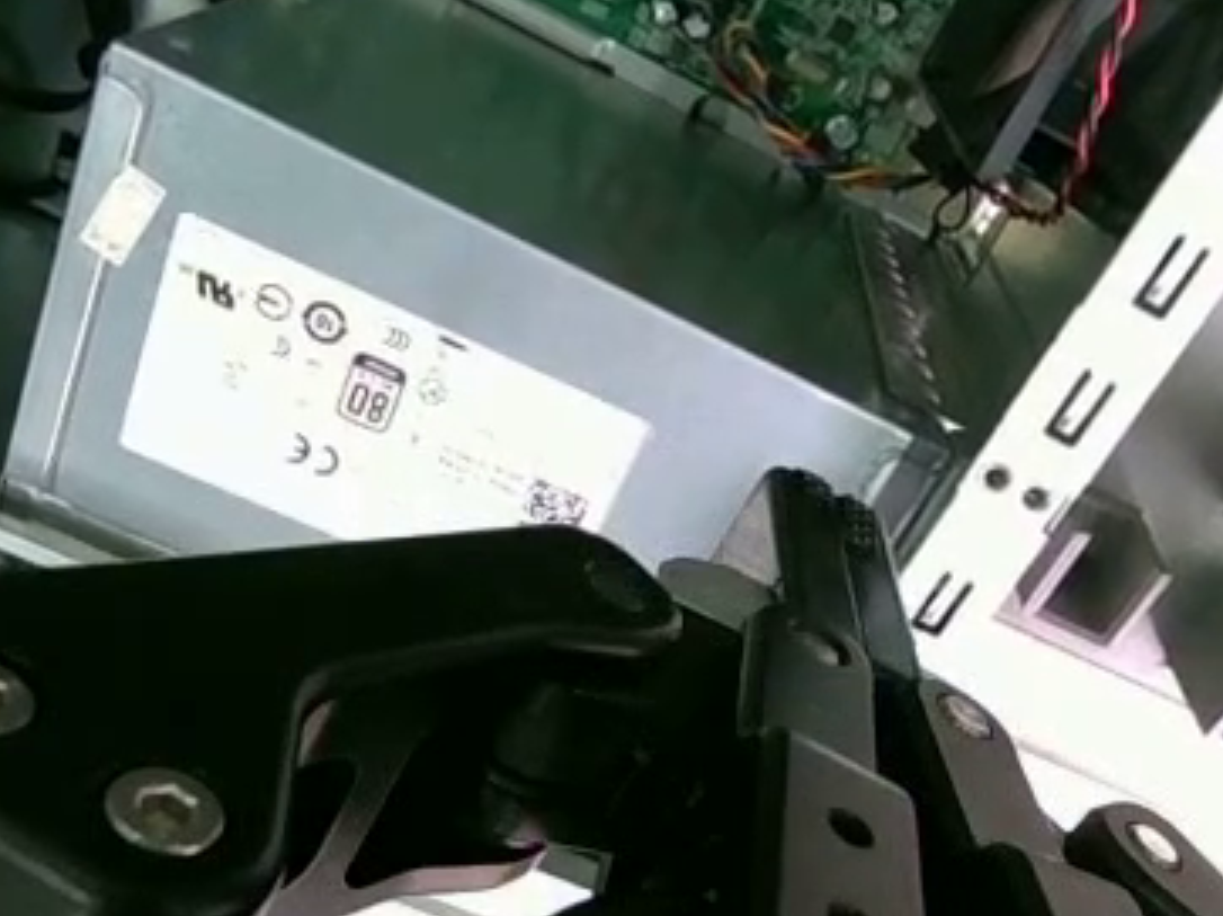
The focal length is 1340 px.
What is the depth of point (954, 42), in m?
0.25
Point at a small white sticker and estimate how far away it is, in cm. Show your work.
Location: (292, 390)
Opposite edges: (151, 327), (588, 526)
Size in the image = √((588 - 151)² + (526 - 327)²) = 480 px
Real size ≈ 7.5 cm
Distance = focal length × real size / size in the image = 1340 × 7.5 / 480 = 20.9 cm
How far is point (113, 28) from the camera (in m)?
0.32
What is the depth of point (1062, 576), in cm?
35.4
